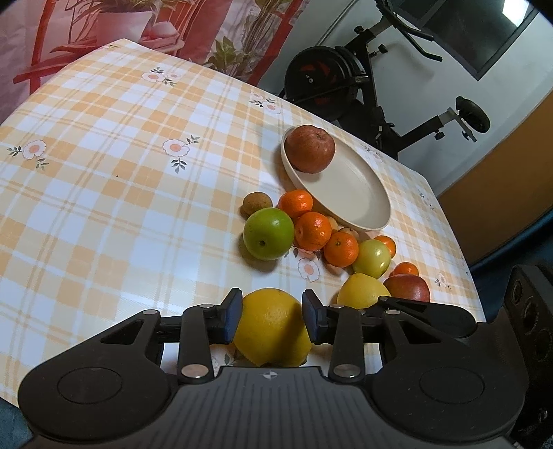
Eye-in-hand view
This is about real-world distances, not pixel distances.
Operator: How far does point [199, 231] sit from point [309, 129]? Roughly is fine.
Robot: 19 cm
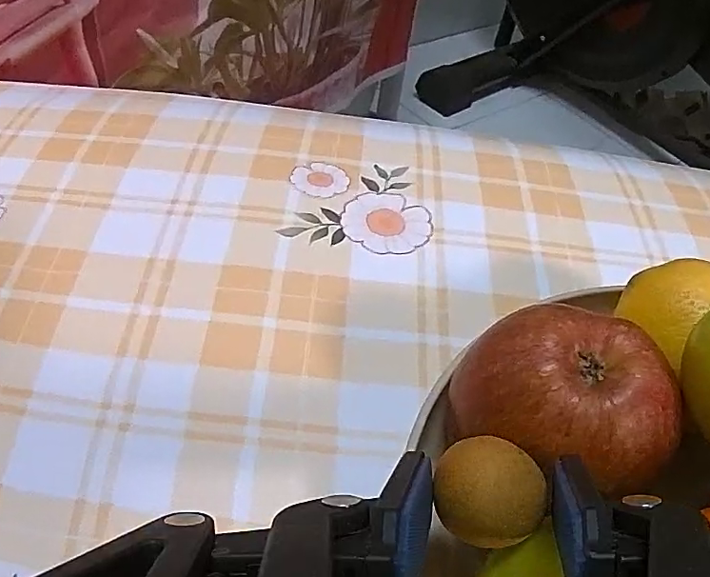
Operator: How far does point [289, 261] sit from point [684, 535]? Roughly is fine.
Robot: 21 cm
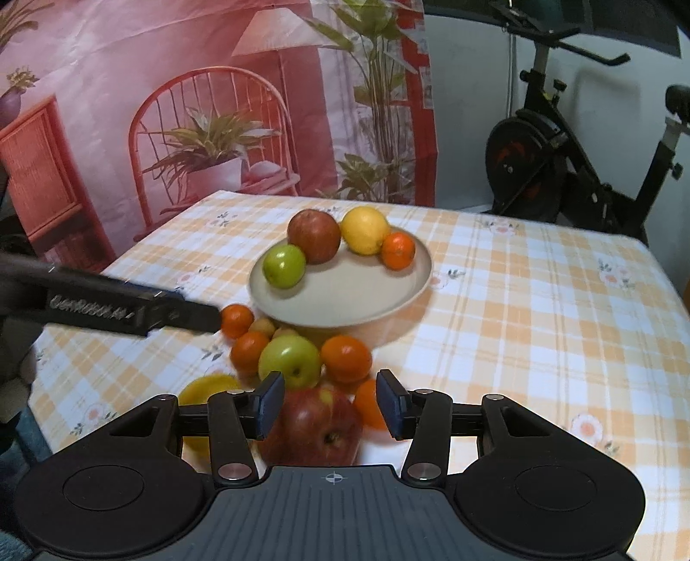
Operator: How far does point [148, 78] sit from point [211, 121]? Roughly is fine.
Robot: 20 cm
